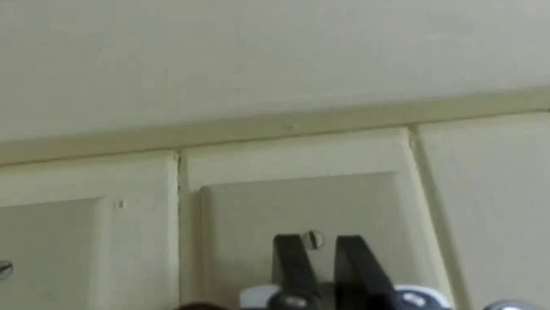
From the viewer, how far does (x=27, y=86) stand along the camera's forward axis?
0.698 ft

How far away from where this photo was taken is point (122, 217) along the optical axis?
0.654 ft

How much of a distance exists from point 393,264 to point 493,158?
56 millimetres

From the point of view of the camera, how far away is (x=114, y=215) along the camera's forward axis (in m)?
0.20

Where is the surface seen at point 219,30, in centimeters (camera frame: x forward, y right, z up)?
(22.8, -2.1, 4.6)

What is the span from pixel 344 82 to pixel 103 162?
3.51 inches

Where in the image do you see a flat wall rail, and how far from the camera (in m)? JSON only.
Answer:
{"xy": [258, 59], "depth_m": 0.220}

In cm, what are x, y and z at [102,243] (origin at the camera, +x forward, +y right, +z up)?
(19.1, -5.6, -2.9)

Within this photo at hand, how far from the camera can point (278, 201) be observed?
0.20 metres

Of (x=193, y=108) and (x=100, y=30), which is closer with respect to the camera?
(x=193, y=108)

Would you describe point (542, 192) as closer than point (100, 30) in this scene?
Yes

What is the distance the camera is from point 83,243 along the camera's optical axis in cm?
19.0

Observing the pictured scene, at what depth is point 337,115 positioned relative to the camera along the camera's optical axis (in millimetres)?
212

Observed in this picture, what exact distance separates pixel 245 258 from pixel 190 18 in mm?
99

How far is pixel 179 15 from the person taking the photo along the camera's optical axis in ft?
0.76

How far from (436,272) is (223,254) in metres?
0.07

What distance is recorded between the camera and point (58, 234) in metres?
0.19
